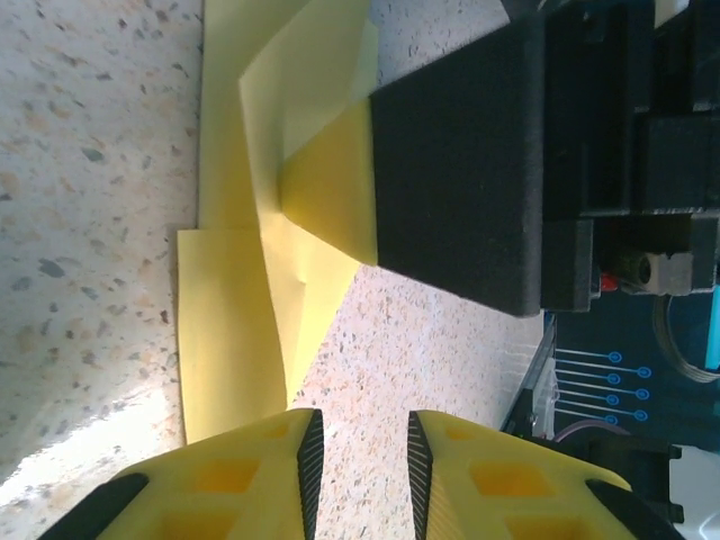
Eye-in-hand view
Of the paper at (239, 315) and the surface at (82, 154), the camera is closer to the surface at (82, 154).
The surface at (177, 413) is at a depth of 0.118 meters.
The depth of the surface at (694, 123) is 0.082 meters.
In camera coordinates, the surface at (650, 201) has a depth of 0.085 meters.
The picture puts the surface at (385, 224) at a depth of 0.094 meters.
